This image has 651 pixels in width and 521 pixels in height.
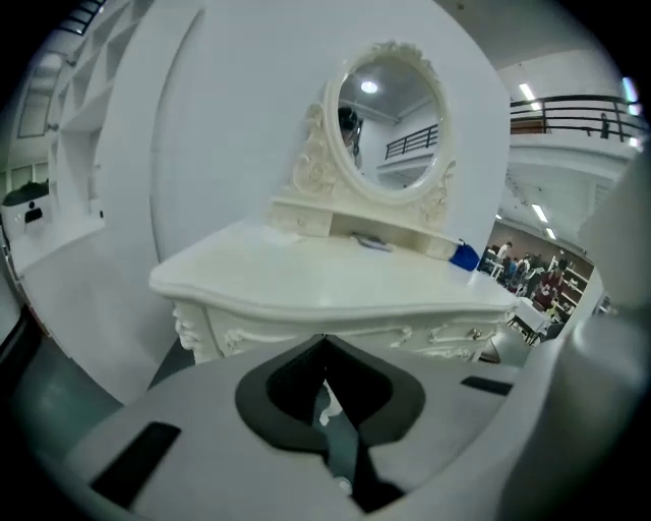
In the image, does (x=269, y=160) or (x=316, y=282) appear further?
(x=269, y=160)

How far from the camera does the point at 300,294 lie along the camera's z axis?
0.195 m

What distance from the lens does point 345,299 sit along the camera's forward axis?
0.203 m

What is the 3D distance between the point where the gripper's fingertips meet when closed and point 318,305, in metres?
0.075

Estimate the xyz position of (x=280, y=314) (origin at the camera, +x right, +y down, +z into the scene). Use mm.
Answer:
(-51, 63, 168)

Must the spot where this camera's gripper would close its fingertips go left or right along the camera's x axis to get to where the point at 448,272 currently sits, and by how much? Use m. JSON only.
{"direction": "right", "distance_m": 0.377}

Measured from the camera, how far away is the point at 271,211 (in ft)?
1.374

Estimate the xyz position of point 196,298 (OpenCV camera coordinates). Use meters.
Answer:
(-0.162, 0.049, 0.160)

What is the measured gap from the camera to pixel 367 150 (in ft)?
1.574

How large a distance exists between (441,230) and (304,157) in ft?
2.152

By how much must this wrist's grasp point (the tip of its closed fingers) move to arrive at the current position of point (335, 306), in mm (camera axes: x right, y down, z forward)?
(5, 4, 76)

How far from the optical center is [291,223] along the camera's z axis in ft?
1.369

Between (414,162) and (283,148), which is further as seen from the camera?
(414,162)

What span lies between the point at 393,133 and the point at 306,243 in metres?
0.543

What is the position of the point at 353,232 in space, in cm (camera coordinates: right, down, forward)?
(10.7, -10.4, 55.8)

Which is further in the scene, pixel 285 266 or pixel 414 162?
pixel 414 162

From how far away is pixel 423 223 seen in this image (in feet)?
1.903

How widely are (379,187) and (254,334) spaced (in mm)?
587

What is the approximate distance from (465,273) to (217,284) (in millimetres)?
695

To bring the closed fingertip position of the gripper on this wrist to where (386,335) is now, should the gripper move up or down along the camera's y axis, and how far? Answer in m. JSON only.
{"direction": "down", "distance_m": 0.079}

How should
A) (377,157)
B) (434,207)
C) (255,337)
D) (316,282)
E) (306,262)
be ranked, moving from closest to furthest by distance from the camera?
(255,337), (316,282), (306,262), (377,157), (434,207)

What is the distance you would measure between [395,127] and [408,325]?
26.33 inches

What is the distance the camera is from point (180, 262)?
0.197 m

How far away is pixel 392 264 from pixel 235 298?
0.343 metres

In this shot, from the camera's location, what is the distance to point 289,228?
423 millimetres

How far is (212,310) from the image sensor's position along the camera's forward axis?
177 mm

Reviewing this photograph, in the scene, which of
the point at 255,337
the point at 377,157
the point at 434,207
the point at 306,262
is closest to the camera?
the point at 255,337
